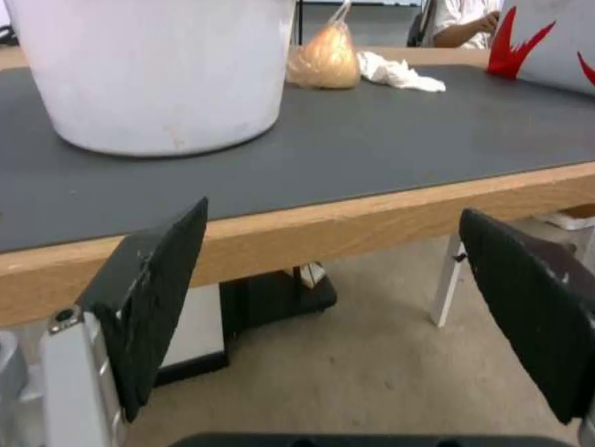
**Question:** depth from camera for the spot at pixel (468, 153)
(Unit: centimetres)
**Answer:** It's about 27.5 centimetres away.

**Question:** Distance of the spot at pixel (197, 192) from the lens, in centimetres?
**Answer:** About 20.7 centimetres.

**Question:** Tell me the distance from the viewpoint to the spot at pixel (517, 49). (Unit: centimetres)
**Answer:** Close to 54.1 centimetres.

